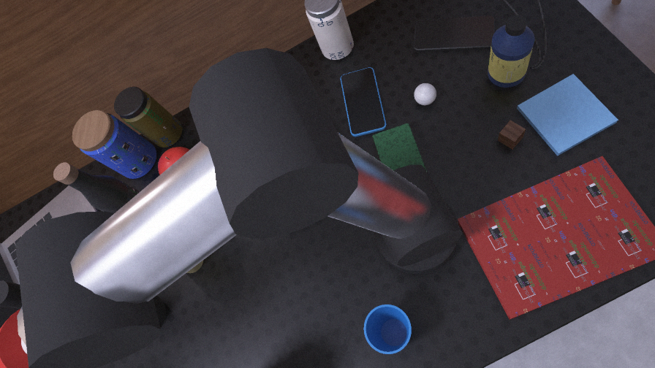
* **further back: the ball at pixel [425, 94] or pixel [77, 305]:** ball at pixel [425, 94]
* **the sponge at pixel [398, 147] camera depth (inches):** 30.9
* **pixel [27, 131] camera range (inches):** 43.1
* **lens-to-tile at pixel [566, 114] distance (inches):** 29.7
